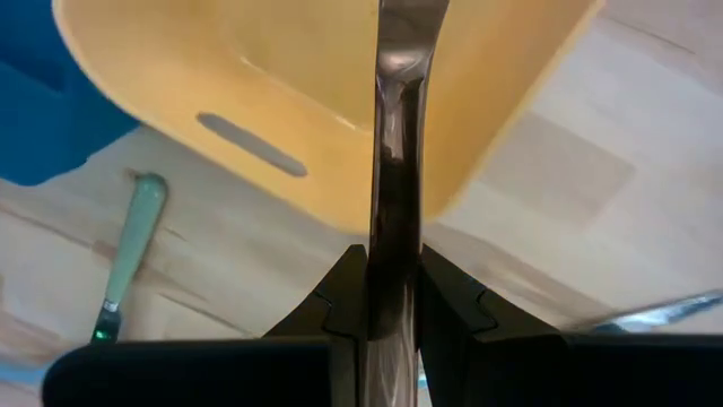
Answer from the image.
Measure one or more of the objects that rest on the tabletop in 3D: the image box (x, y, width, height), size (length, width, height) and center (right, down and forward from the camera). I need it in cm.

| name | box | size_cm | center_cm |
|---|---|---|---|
| green handled utensil | [90, 174, 77, 169] | [13.8, 2.1, 1.8] | [-15.6, 4.1, 24.4] |

